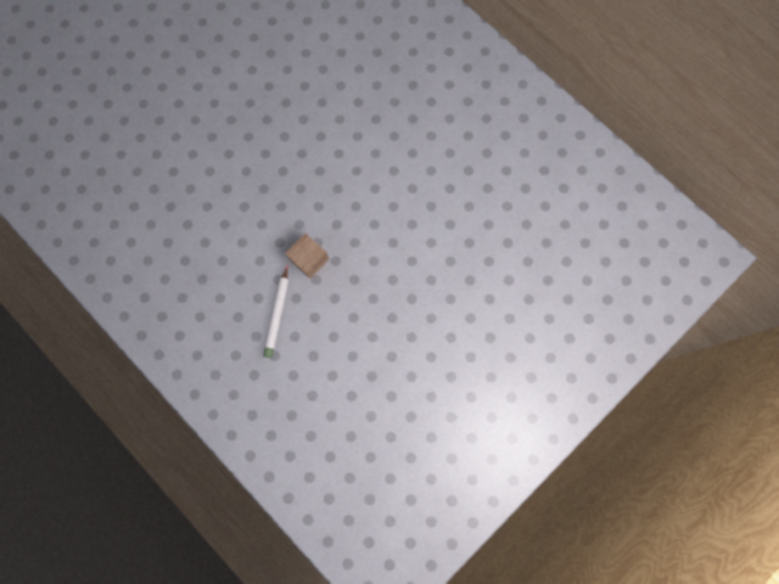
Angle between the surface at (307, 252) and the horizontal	0°
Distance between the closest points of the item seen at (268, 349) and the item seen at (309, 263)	0.7 cm
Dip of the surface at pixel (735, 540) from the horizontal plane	90°
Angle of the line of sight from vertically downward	12°
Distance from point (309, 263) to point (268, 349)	12.6 cm
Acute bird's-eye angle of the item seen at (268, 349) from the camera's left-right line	80°
